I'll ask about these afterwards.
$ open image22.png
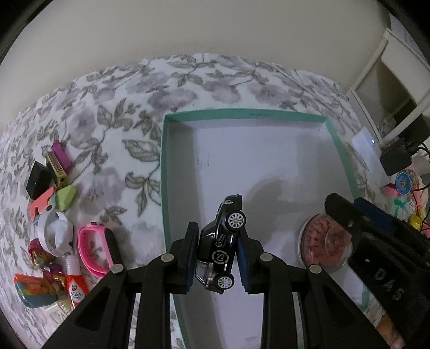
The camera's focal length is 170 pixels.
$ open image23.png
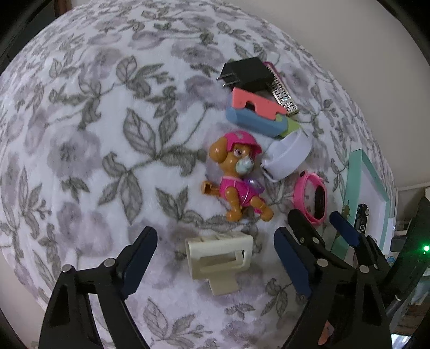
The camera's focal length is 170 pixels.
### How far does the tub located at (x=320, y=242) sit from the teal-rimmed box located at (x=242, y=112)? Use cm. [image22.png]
16.6 centimetres

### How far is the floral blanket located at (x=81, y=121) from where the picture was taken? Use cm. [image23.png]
12.2 centimetres

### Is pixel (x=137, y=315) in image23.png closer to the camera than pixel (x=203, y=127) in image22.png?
yes

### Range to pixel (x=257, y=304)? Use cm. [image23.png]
14.8 centimetres

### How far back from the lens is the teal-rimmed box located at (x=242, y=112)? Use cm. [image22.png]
18.2 centimetres

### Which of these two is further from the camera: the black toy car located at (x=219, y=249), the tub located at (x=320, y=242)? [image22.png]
the tub

